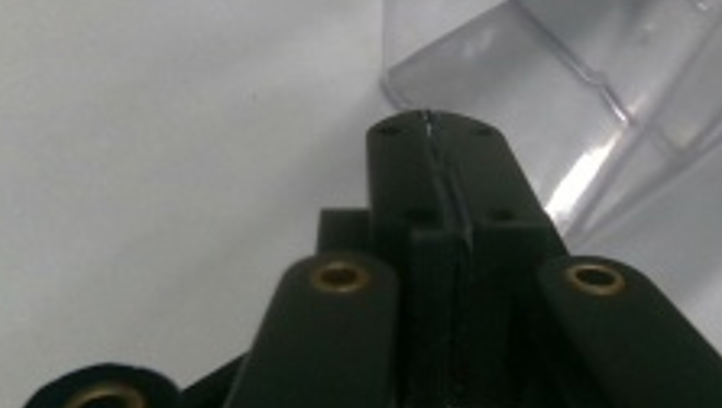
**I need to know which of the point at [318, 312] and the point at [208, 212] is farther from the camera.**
The point at [208, 212].

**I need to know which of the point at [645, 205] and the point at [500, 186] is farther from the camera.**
The point at [645, 205].

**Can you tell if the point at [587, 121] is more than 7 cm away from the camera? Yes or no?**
Yes.

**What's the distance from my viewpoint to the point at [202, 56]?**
Approx. 16.5 cm.

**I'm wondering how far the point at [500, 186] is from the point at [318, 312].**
Approx. 3.6 cm.

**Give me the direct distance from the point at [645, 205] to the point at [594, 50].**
Approx. 4.1 cm.

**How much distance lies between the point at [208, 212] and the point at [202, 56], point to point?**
Approx. 4.0 cm.

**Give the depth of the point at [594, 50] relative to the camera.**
Approx. 16.6 cm.

